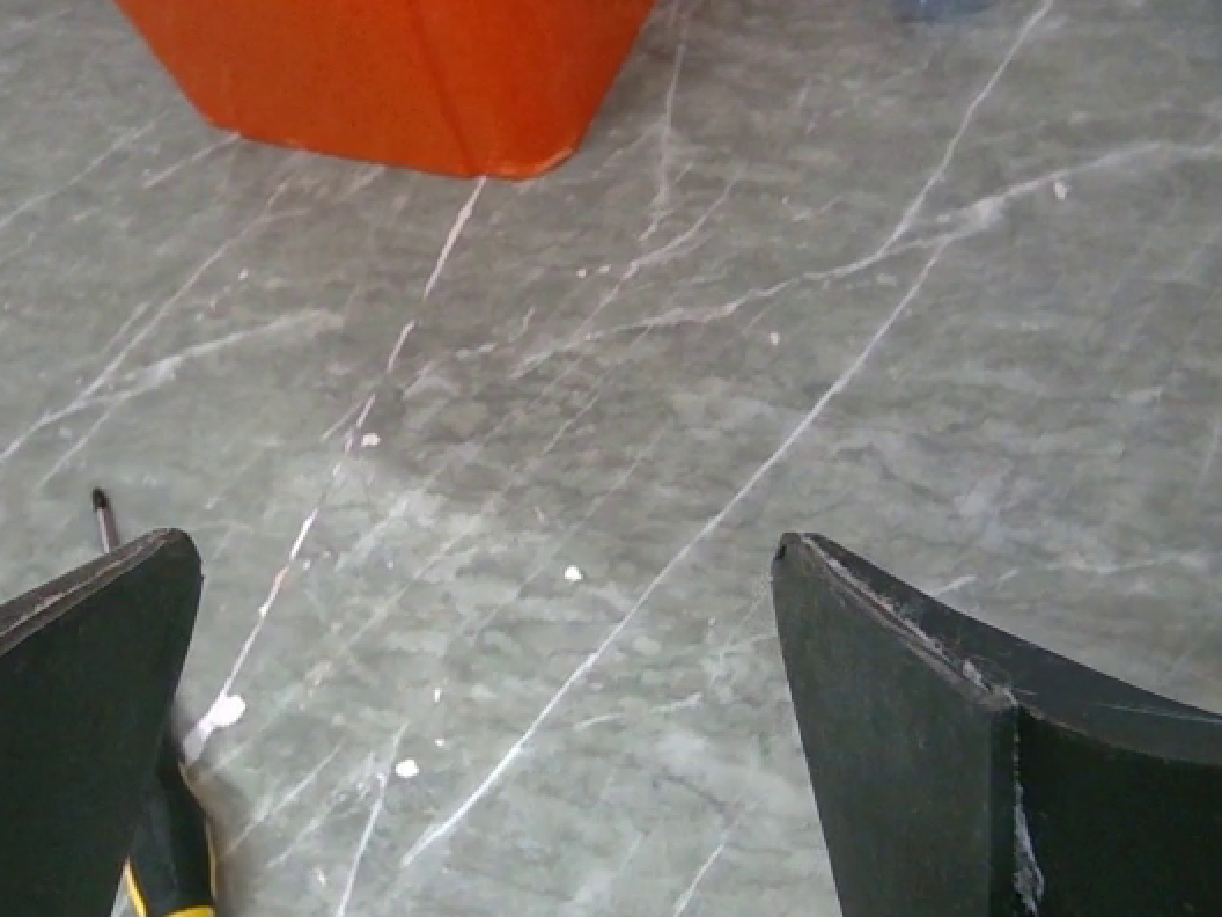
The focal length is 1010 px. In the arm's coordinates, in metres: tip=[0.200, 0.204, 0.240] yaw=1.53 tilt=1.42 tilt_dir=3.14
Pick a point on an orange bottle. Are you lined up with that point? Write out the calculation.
Orange bottle: pixel (385, 17)
Going straight down, the gripper lands at: (671, 822)
Gap right in the image ≈ -0.084 m
Gap up in the image ≈ 0.305 m
Image right, in the arm's axes = (cos(yaw), sin(yaw)) = (cos(1.53), sin(1.53)) = (0.041, 0.999)
Image up, in the arm's axes = (-sin(yaw), cos(yaw)) = (-0.999, 0.041)
Move = gap right × image right + gap up × image up = -0.084 × (0.041, 0.999) + 0.305 × (-0.999, 0.041) = (-0.308, -0.071) m
Target = tip + move = (0.200, 0.204) + (-0.308, -0.071) = (-0.108, 0.133) m
Length of the move = √((-0.308)² + (-0.071)²) = 0.316 m
Lined up (within 0.02 m)? 0.316 ≥ 0.02, so no
